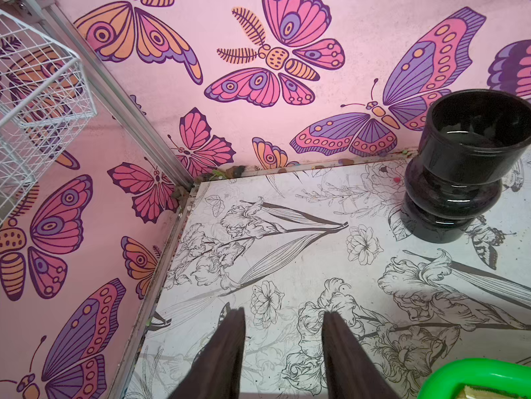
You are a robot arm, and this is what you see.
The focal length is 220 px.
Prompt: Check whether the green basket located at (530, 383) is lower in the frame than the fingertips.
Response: yes

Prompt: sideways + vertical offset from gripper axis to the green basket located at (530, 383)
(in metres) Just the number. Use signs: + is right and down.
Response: [0.190, 0.110]

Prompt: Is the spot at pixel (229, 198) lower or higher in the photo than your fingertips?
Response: higher

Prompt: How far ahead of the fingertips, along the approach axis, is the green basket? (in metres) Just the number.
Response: 0.030

